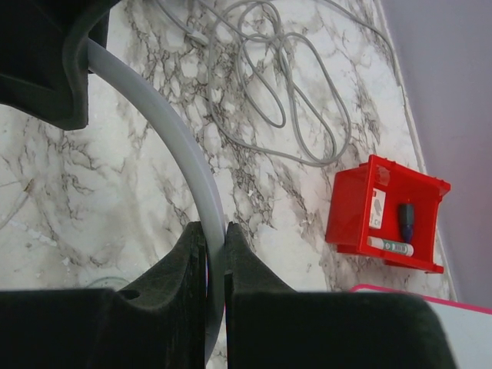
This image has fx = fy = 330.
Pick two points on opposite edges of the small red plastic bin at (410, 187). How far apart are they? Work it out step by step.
True size ≈ 12.0 cm
Edge pixels: (383, 258), (399, 165)
Size in the image = √((399 - 383)² + (258 - 165)²) = 94 px
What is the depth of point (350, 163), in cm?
48.9
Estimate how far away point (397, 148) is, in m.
0.53
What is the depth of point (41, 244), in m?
0.34
